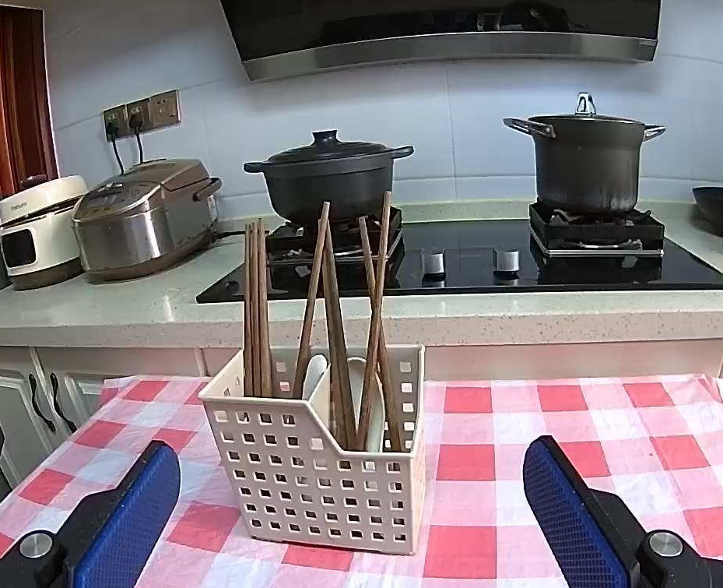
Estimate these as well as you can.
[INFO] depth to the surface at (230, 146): 114.5 cm
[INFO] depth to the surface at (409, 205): 111.1 cm
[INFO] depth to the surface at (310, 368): 35.9 cm
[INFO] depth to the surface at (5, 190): 113.8 cm
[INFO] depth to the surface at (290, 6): 84.9 cm
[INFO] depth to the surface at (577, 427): 46.1 cm
